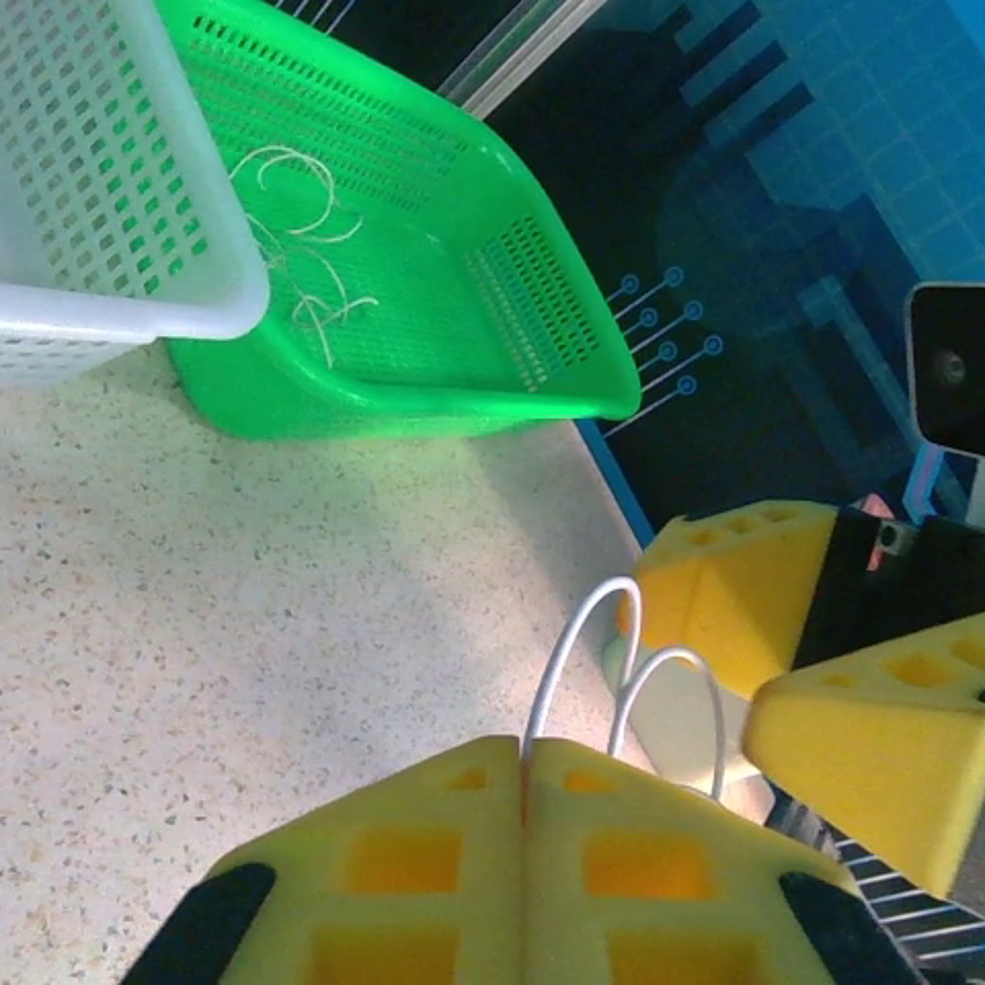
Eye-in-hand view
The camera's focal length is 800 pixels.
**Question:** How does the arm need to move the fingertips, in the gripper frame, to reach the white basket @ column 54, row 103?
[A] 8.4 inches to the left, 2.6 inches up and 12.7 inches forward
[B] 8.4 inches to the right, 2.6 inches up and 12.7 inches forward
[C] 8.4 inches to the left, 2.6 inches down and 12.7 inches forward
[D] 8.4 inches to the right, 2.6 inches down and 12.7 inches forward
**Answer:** A

